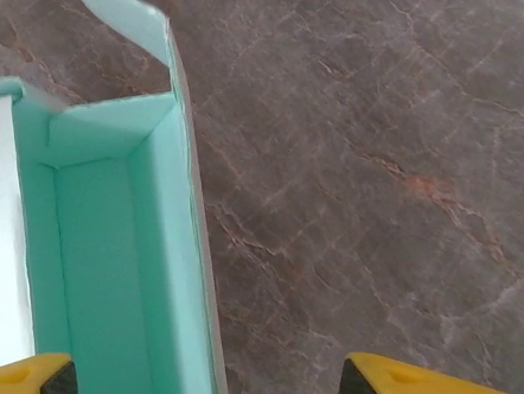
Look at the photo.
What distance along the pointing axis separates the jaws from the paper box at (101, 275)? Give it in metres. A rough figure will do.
Around 0.12 metres.
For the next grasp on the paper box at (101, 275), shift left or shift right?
Left.
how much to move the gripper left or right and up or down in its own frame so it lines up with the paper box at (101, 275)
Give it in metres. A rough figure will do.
Left 0.05 metres, down 0.06 metres.
